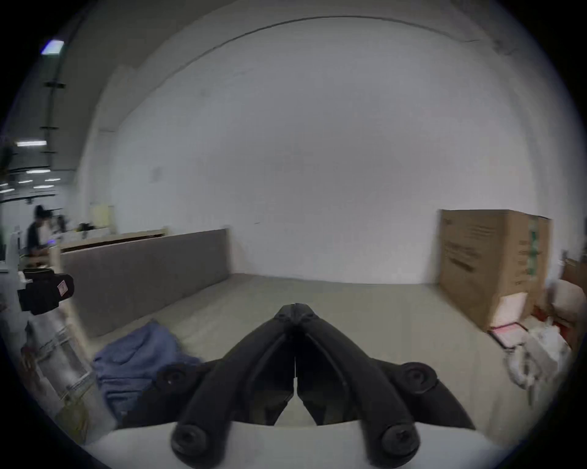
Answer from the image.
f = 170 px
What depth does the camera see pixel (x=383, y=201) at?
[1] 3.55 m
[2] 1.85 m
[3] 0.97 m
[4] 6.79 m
[3] 0.97 m
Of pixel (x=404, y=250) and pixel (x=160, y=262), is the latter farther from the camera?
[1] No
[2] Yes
[1] No
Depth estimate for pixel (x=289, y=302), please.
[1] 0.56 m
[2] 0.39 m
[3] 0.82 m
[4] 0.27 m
[3] 0.82 m
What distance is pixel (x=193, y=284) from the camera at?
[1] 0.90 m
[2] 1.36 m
[1] 0.90 m
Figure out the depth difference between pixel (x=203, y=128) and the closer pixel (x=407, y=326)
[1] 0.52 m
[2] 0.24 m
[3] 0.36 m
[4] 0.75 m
[4] 0.75 m
